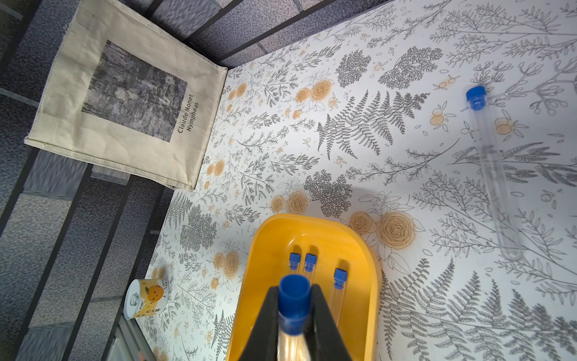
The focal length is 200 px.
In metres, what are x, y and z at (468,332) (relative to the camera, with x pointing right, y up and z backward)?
(0.156, -0.124, -0.178)

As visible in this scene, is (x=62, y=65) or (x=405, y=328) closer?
(x=405, y=328)

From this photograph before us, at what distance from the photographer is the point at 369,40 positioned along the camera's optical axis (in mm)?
329

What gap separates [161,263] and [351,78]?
60.8cm

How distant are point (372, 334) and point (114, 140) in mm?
591

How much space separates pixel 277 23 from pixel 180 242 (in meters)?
0.542

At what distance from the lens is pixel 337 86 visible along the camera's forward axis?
0.342 m

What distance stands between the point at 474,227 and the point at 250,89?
0.494 metres

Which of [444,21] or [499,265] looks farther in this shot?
[444,21]

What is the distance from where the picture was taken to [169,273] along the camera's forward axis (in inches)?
19.76

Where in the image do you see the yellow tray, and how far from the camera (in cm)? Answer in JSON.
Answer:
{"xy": [268, 249], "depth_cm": 28.6}

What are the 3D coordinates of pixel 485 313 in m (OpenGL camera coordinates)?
(0.168, -0.106, -0.175)

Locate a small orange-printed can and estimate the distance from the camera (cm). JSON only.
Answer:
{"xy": [145, 299], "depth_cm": 44.0}

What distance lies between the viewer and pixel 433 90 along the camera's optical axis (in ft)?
0.820

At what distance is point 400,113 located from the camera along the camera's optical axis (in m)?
0.266

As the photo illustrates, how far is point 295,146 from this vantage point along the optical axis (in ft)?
1.191

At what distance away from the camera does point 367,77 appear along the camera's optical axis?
0.312 meters

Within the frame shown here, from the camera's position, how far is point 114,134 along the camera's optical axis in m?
0.457

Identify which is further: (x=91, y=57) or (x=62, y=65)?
(x=91, y=57)
